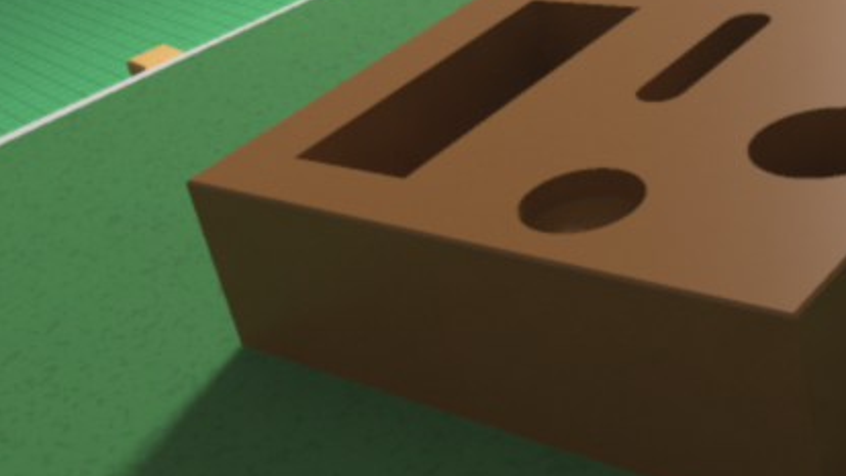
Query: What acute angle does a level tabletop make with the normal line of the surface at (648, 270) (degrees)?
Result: 89°
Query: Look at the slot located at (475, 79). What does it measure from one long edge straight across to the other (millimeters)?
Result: 25 millimeters
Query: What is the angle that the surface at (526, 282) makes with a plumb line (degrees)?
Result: 0°
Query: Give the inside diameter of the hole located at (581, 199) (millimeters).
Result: 18 millimeters
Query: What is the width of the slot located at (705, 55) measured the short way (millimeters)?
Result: 8 millimeters
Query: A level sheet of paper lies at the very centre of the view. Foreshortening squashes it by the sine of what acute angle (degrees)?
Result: 28°
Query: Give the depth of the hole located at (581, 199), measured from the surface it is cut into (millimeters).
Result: 5 millimeters
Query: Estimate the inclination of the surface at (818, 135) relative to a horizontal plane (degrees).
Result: 90°
